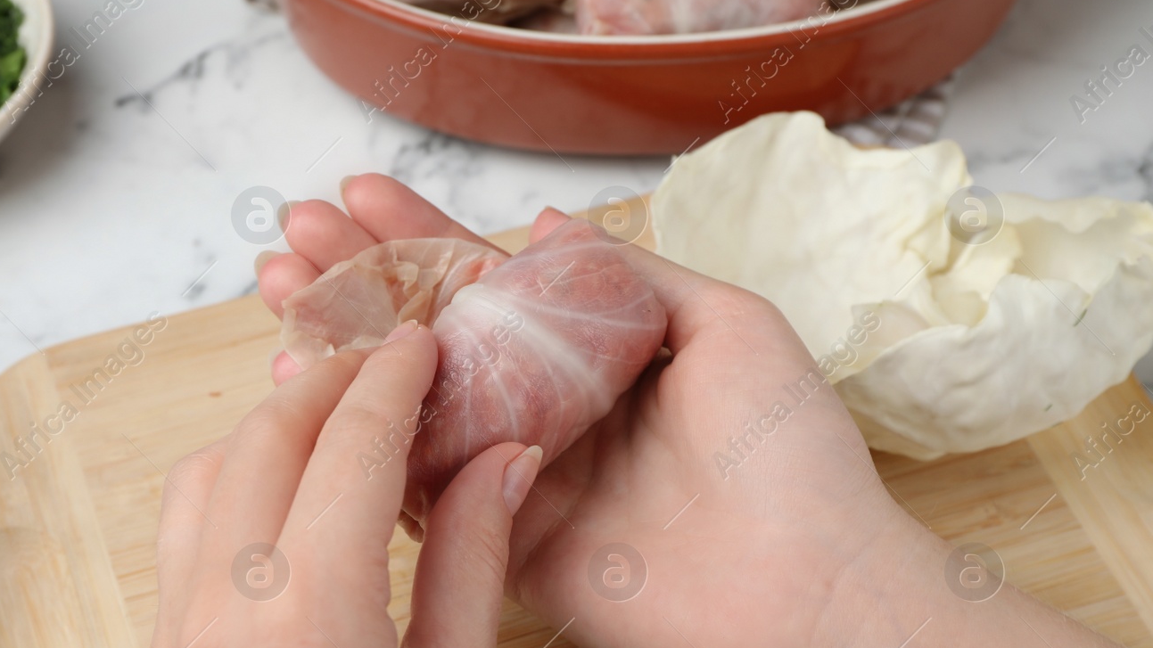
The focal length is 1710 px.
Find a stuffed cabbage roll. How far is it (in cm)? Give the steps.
Pixel: (494, 342)
Edges: (286, 348), (662, 337)
Apparent size = sqrt((662 - 286)^2 + (348 - 337)^2) = 376 px
True size: about 9.5 cm
Depth = focal length * true size / apparent size = 1710 * 9.5 / 376 = 43.2 cm
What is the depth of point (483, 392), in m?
0.42
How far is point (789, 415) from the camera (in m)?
0.44
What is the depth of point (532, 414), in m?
0.42
